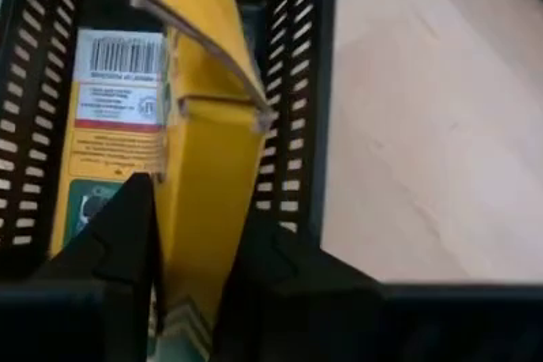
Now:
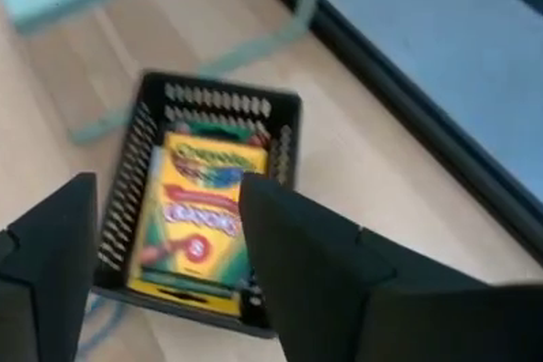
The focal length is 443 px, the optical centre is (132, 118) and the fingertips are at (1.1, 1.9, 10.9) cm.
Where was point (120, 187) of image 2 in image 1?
[5, 113]
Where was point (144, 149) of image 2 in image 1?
[58, 35]
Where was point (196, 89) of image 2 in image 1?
out of view
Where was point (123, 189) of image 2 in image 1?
[11, 117]
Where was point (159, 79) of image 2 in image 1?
out of view
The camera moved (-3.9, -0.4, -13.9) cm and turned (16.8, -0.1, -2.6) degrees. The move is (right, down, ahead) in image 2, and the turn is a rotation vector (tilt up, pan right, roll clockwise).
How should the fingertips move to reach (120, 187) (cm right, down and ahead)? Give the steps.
In image 1: (5, 113)
Lens distortion: small
Without the rotation = (5, 113) rotated by (-16.8, 0.1, 2.6) degrees = (-2, 240)
Disparity in x = -2 - 120 = -122 px
Pixels from centre = -2 - 132 = -134 px
Depth = (focal length * move right - pixels from centre * move ahead) / disparity = (443 * (-3.9) - (-134) * (-13.9)) / (-122) = (-1727.7 - 1862.6) / (-122) = -3590.3 / (-122) = 29.4 cm
Right of the camera = (x - centre x) * depth / focal length = (120 - 132) * 29.4 / 443 = -0.8 cm
Down from the camera = (y - centre y) * depth / focal length = (187 - 118) * 29.4 / 443 = 4.6 cm
Offset = (right, down, depth) - fingertips = (-0.8, 4.6, 29.4) - (1.1, 1.9, 10.9) = (-1.9, 2.7, 18.5) cm
Between the fingers? no
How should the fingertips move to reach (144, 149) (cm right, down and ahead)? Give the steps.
In image 1: (58, 35)
Lens distortion: small
Without the rotation = (58, 35) rotated by (-16.8, 0.1, 2.6) degrees = (61, 163)
Disparity in x = 61 - 144 = -83 px
Pixels from centre = 61 - 132 = -71 px
Depth = (focal length * move right - pixels from centre * move ahead) / disparity = (443 * (-3.9) - (-71) * (-13.9)) / (-83) = (-1727.7 - 986.9) / (-83) = -2714.6 / (-83) = 32.7 cm
Right of the camera = (x - centre x) * depth / focal length = (144 - 132) * 32.7 / 443 = 0.9 cm
Down from the camera = (y - centre y) * depth / focal length = (149 - 118) * 32.7 / 443 = 2.3 cm
Offset = (right, down, depth) - fingertips = (0.9, 2.3, 32.7) - (1.1, 1.9, 10.9) = (-0.2, 0.4, 21.8) cm
Between the fingers? no
